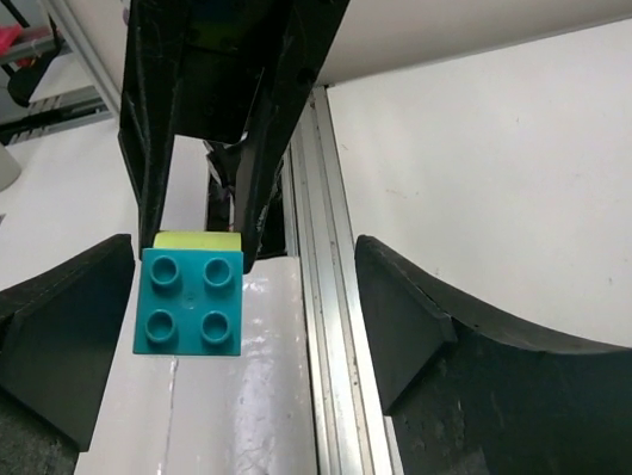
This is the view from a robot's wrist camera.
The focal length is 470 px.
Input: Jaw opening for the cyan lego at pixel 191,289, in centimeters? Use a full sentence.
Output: The span of the cyan lego at pixel 191,289 from edge to edge is 3.0 cm.
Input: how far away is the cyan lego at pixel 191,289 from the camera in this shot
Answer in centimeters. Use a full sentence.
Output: From the viewpoint of this photo, the cyan lego at pixel 191,289 is 14.0 cm away.
